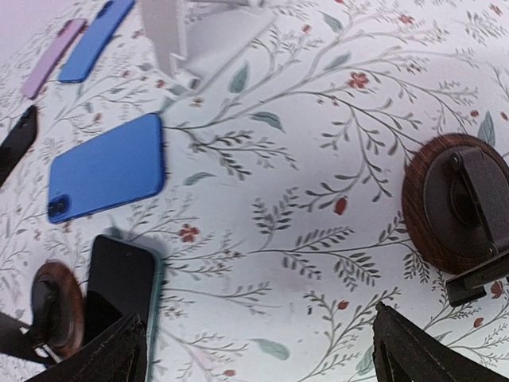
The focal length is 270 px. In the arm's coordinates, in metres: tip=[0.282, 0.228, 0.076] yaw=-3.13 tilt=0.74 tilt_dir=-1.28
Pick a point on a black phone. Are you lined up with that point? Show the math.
Black phone: pixel (124, 274)
Spot straight below the gripper: (284, 302)
Gap right in the image ≈ -0.113 m
Gap up in the image ≈ 0.014 m
Image right, in the arm's axes = (cos(yaw), sin(yaw)) = (cos(-3.13), sin(-3.13)) = (-1.000, -0.012)
Image up, in the arm's axes = (-sin(yaw), cos(yaw)) = (0.012, -1.000)
Move = gap right * image right + gap up * image up = -0.113 * (-1.000, -0.012) + 0.014 * (0.012, -1.000) = (0.113, -0.013) m
New position = tip + move = (0.282, 0.228) + (0.113, -0.013) = (0.395, 0.215) m
Length of the move = sqrt(0.113^2 + (-0.013)^2) = 0.114 m
Lined up (within 0.02 m)? 0.114 >= 0.02, so no
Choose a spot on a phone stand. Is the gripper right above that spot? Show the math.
Phone stand: pixel (218, 37)
Spot straight below the gripper: (284, 302)
Gap right in the image ≈ -0.047 m
Gap up in the image ≈ 0.218 m
Image right, in the arm's axes = (cos(yaw), sin(yaw)) = (cos(-3.13), sin(-3.13)) = (-1.000, -0.012)
Image up, in the arm's axes = (-sin(yaw), cos(yaw)) = (0.012, -1.000)
Move = gap right * image right + gap up * image up = -0.047 * (-1.000, -0.012) + 0.218 * (0.012, -1.000) = (0.050, -0.217) m
New position = tip + move = (0.282, 0.228) + (0.050, -0.217) = (0.332, 0.011) m
Length of the move = sqrt(0.050^2 + (-0.217)^2) = 0.223 m
Lined up (within 0.02 m)? 0.223 >= 0.02, so no
